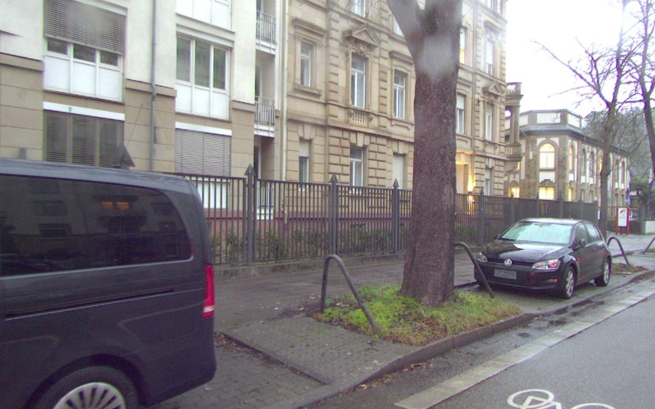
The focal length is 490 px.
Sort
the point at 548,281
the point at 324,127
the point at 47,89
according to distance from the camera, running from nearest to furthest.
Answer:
the point at 548,281
the point at 47,89
the point at 324,127

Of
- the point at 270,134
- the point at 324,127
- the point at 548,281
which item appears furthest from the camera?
the point at 324,127

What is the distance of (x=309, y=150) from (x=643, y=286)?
12.2 meters

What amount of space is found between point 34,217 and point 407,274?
5398 millimetres

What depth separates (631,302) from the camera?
885 cm

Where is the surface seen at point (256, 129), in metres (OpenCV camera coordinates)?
(-2.56, -2.61, 17.50)

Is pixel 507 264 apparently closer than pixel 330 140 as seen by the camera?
Yes

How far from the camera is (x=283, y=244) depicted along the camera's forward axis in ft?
36.0

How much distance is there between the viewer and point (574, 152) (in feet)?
139

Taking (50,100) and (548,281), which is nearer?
(548,281)

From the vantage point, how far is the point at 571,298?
9.06 metres

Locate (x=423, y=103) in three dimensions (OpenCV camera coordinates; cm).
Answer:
(134, -137, 690)

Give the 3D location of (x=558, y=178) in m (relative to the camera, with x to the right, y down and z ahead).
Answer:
(18.84, -2.06, 40.52)

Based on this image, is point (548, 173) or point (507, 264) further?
point (548, 173)

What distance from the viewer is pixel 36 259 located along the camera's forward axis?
8.65 ft

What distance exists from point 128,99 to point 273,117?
551 centimetres

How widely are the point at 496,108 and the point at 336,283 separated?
82.5 feet

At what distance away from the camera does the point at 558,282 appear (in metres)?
8.90

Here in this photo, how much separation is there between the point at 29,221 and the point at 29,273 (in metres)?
0.28

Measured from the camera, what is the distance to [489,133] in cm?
3073

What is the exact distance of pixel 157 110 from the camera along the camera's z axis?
14.6 metres

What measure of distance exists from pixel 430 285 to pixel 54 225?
5.10m

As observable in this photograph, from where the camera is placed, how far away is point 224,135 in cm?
1645
